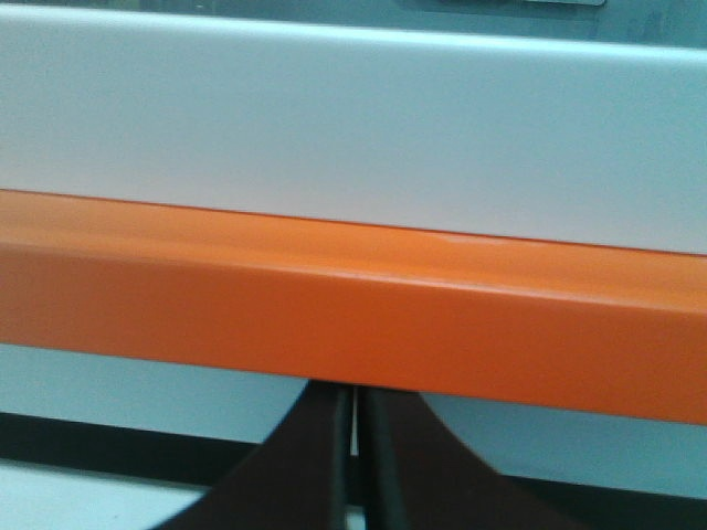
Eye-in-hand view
How far is the orange rail at (354, 310) from me, looking through this camera? Answer: approximately 10.3cm
How far is the point at (587, 342) from me, looking through this camera? Answer: approximately 9.7cm
How far is the point at (310, 140) from me, looking through this camera? Answer: approximately 11.1cm
How far is the point at (268, 228) from me, looking through this camera? Answer: approximately 13.6cm
How far is the point at (666, 250) from me, looking through this camera? Answer: approximately 12.5cm
How far is the point at (106, 295) from me, looking through this camera? Answer: approximately 13.0cm
I'd like the distance from the camera to the point at (551, 232). Answer: approximately 12.6cm
How far is the point at (587, 342) away from the point at (310, 140)? Answer: approximately 6.4cm
